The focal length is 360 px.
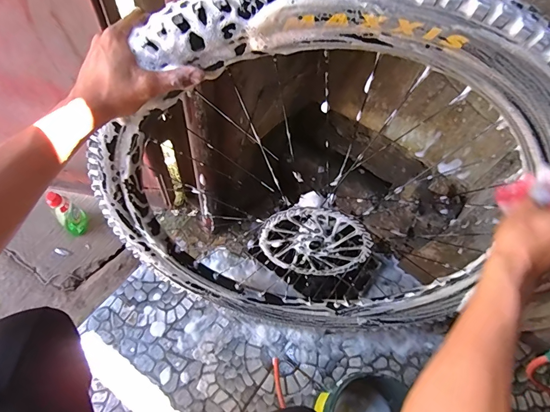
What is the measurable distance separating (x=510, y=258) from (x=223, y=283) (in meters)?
0.544

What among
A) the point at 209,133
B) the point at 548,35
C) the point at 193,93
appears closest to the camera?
the point at 548,35

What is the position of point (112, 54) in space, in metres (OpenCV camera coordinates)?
(-0.171, -0.160, 0.372)

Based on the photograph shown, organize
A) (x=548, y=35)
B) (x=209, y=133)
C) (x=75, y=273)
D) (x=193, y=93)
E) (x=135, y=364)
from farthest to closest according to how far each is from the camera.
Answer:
(x=75, y=273) → (x=135, y=364) → (x=209, y=133) → (x=193, y=93) → (x=548, y=35)

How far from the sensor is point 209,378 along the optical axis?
2.575ft

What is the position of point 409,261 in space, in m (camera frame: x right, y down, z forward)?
(0.341, 0.141, 0.929)

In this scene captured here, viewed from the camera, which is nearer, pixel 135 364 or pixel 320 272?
pixel 320 272

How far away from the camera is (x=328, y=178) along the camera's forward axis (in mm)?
892

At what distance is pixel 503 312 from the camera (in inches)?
14.48

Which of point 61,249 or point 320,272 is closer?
point 320,272

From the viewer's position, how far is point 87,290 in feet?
2.814

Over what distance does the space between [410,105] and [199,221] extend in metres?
0.569

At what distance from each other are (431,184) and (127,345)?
2.428 feet

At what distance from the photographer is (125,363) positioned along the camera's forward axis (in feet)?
2.543

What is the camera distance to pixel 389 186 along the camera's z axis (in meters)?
0.855

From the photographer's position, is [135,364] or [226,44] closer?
[226,44]

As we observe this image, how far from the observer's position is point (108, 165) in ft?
1.702

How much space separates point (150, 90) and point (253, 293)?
20.75 inches

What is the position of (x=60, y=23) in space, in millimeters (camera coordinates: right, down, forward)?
(-299, -254, 490)

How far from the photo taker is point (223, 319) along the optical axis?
848 mm

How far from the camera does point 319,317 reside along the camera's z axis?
0.808 metres

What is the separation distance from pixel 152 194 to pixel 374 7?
72.4 cm

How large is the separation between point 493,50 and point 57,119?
1.421 feet
